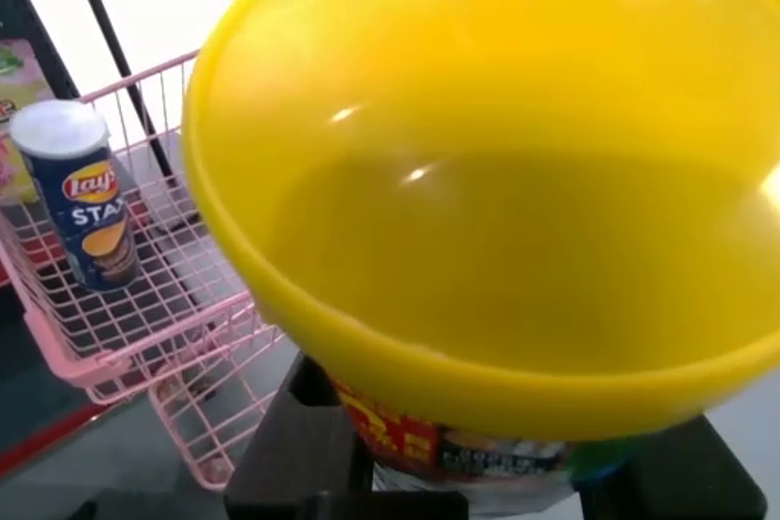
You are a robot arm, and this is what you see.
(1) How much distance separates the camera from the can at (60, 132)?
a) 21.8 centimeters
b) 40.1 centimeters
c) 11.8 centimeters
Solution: b)
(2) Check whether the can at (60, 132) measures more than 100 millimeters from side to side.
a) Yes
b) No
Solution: b)
